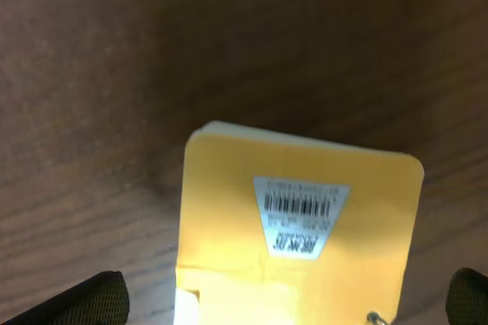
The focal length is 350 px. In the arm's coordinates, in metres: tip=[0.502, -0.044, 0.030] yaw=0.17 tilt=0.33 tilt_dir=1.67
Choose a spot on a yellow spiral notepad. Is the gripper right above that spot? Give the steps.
Yellow spiral notepad: at (299, 204)
Where the gripper would land: (283, 268)
Error right in the picture ≈ 0.005 m
Error up in the picture ≈ 0.022 m
Picture right, in the arm's axes = (cos(yaw), sin(yaw)) = (cos(0.17), sin(0.17)) = (0.986, 0.169)
Picture up, in the arm's axes = (-sin(yaw), cos(yaw)) = (-0.169, 0.986)
Move = error right × picture right + error up × picture up = 0.005 × (0.986, 0.169) + 0.022 × (-0.169, 0.986) = (0.001, 0.023) m
Target = tip + move = (0.502, -0.044) + (0.001, 0.023) = (0.503, -0.021) m
Length of the move = √(0.001² + 0.023²) = 0.023 m
Lined up (within 0.02 m)? 0.023 ≥ 0.02, so no
